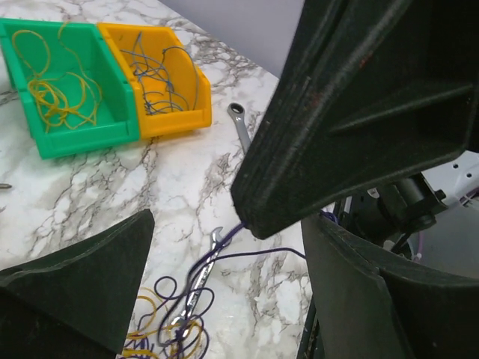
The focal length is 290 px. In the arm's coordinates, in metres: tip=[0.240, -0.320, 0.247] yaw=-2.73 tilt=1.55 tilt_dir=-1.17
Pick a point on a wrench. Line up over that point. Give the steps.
Wrench: at (235, 108)
Spot straight below the gripper: (229, 219)
Gap right in the image ≈ 0.077 m
Gap up in the image ≈ 0.381 m
Image right, in the arm's axes = (cos(yaw), sin(yaw)) = (cos(-2.73), sin(-2.73)) = (-0.916, -0.400)
Image up, in the arm's axes = (-sin(yaw), cos(yaw)) = (0.400, -0.916)
Move = gap right * image right + gap up * image up = 0.077 * (-0.916, -0.400) + 0.381 * (0.400, -0.916) = (0.082, -0.380) m
New position = tip + move = (0.240, -0.320) + (0.082, -0.380) = (0.322, -0.700) m
Length of the move = sqrt(0.082^2 + (-0.380)^2) = 0.389 m
Lined up before the move (within 0.02 m)? 0.389 >= 0.02, so no
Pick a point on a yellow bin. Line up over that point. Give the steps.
Yellow bin: at (190, 114)
Spot straight below the gripper: (229, 219)
Gap right in the image ≈ -0.009 m
Gap up in the image ≈ 0.282 m
Image right, in the arm's axes = (cos(yaw), sin(yaw)) = (cos(-2.73), sin(-2.73)) = (-0.916, -0.400)
Image up, in the arm's axes = (-sin(yaw), cos(yaw)) = (0.400, -0.916)
Move = gap right * image right + gap up * image up = -0.009 * (-0.916, -0.400) + 0.282 * (0.400, -0.916) = (0.121, -0.255) m
New position = tip + move = (0.240, -0.320) + (0.121, -0.255) = (0.361, -0.575) m
Length of the move = sqrt(0.121^2 + (-0.255)^2) = 0.282 m
Lined up before the move (within 0.02 m)? 0.282 >= 0.02, so no
